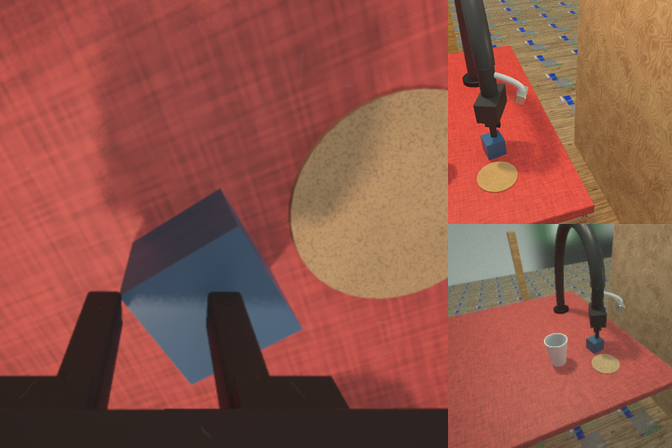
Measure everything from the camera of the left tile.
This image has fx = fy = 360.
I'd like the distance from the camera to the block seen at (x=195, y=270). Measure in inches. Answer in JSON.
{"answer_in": 5.0}
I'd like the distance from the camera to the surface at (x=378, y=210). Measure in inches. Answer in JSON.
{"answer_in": 7.0}
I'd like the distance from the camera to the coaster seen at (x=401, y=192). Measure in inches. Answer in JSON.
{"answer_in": 6.9}
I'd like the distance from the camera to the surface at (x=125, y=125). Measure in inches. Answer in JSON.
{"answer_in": 6.0}
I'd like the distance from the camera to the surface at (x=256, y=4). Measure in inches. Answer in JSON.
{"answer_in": 5.7}
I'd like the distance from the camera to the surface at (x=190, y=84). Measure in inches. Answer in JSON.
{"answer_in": 5.9}
